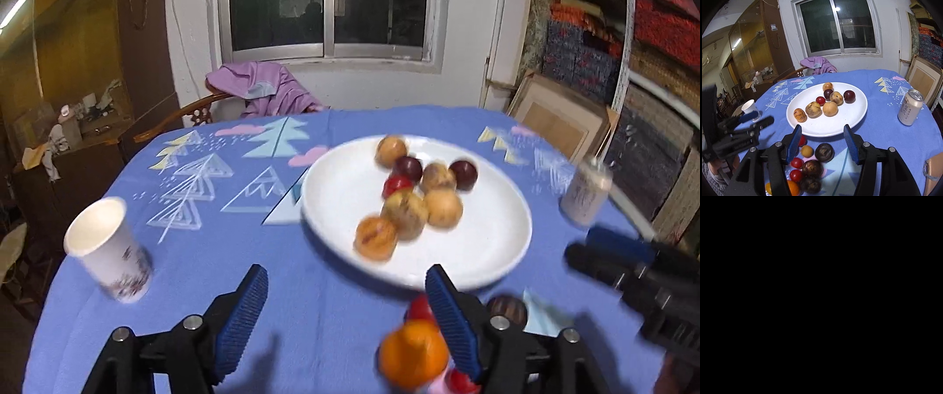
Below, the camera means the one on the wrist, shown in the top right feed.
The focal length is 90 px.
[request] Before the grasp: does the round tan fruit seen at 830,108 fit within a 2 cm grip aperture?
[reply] no
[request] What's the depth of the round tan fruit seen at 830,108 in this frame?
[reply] Around 10.3 in.
